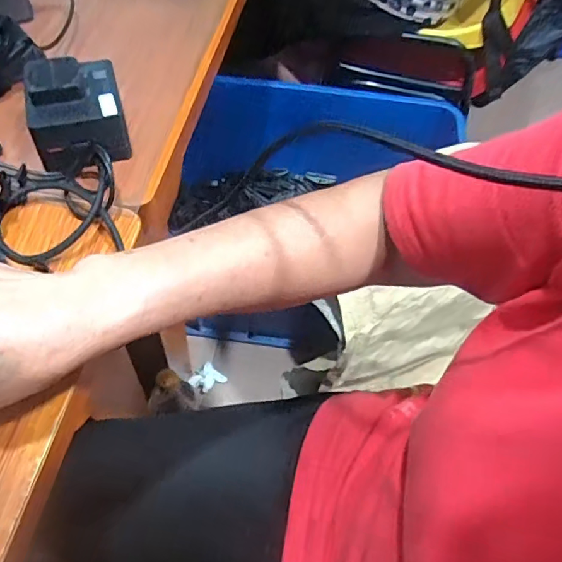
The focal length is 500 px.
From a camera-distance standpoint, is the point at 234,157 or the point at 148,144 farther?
the point at 234,157

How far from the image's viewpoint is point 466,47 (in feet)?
3.071

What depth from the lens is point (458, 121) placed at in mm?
1025

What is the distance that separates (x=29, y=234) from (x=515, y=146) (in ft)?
1.071

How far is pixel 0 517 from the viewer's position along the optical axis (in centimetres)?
25.6

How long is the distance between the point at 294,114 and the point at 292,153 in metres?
0.096

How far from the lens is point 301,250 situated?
314 mm

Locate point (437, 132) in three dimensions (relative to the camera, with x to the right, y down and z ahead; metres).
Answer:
(0.321, -0.307, 1.052)

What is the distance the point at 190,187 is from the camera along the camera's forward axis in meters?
1.090

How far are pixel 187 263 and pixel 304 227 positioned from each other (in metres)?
0.080

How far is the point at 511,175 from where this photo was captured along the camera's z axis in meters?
0.201

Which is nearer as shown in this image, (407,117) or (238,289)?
(238,289)

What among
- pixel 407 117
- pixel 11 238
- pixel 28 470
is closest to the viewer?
pixel 28 470

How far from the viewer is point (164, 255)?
0.940 feet

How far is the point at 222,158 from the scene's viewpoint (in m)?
1.052

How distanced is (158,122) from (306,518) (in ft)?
1.967

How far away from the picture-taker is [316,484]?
16.59 inches

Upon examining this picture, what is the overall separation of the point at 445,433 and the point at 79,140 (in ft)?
1.073

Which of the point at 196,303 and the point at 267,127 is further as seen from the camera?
the point at 267,127

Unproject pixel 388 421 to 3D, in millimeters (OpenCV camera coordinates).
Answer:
(92, 121, 438)

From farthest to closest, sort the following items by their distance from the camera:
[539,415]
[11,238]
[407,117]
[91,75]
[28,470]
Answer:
[407,117] > [91,75] > [11,238] > [28,470] > [539,415]

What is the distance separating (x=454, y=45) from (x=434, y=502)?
892 millimetres

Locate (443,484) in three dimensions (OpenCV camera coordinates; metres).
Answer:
(0.084, 0.106, 0.267)
